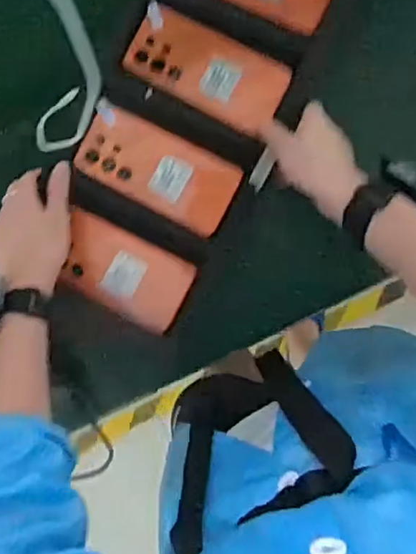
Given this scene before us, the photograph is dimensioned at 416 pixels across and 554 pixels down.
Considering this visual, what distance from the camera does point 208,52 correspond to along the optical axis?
59.1cm

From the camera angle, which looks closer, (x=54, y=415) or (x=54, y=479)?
(x=54, y=479)

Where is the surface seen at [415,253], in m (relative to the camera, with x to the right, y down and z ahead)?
(0.163, -0.023, 0.473)

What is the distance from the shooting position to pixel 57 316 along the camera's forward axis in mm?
675

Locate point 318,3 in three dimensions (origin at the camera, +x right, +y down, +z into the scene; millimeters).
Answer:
(118, -290, 575)

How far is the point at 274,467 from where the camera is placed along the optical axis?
20.23 inches

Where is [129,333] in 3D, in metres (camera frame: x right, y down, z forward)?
(-0.094, 0.063, 0.698)

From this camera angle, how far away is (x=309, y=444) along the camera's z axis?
1.661ft

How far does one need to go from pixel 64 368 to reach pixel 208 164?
0.288 meters

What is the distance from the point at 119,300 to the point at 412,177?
0.318 meters

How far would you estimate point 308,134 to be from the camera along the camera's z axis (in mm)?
551

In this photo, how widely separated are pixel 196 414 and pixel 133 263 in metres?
0.185

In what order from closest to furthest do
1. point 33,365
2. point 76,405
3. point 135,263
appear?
point 33,365 < point 135,263 < point 76,405

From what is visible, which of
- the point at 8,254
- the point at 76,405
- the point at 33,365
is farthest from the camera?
the point at 76,405

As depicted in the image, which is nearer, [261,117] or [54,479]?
[54,479]

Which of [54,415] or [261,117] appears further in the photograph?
[54,415]

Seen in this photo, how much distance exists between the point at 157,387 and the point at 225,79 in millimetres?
362

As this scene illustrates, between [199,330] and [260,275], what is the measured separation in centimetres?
9.7

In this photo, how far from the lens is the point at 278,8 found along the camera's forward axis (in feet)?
1.870

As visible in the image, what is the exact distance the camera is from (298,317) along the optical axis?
0.678 m

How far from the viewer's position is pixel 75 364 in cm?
68.2

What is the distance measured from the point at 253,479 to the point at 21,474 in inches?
7.74

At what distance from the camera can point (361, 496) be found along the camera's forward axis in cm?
40.3
